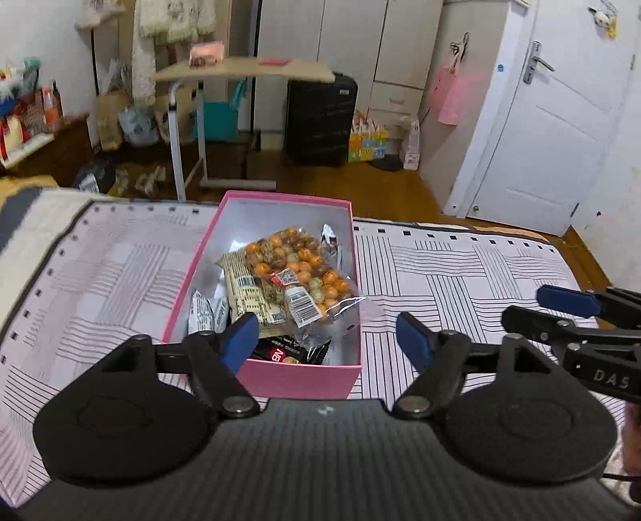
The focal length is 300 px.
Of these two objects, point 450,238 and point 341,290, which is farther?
point 450,238

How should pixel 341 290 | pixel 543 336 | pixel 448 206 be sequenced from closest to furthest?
1. pixel 543 336
2. pixel 341 290
3. pixel 448 206

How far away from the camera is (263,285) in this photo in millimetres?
334

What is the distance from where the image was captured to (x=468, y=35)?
1.107 meters

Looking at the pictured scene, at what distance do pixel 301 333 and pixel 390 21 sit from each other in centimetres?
174.9

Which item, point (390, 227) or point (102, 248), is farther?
point (390, 227)

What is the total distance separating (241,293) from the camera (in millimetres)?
333

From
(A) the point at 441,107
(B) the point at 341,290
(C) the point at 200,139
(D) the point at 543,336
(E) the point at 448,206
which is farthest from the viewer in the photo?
(E) the point at 448,206

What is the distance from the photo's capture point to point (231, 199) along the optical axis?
47.4 cm

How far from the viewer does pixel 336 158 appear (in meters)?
1.695

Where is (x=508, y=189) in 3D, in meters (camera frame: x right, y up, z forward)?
(0.996, 0.312, 1.374)

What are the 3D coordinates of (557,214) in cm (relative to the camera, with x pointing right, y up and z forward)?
(146.8, 20.7, 145.2)

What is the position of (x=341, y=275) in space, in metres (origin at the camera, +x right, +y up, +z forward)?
(0.020, -0.033, 0.346)

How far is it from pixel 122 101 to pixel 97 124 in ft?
0.914

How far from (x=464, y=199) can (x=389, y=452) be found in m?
1.602

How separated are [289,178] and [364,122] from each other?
1.976 feet

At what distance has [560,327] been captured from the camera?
4.73 inches

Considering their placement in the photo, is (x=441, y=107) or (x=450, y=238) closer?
(x=450, y=238)

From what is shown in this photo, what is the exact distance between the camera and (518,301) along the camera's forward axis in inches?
19.24

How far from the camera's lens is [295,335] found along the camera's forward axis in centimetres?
31.5

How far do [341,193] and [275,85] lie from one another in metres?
0.732

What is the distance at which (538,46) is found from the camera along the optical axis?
84.1 centimetres

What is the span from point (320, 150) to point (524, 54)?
121.3cm
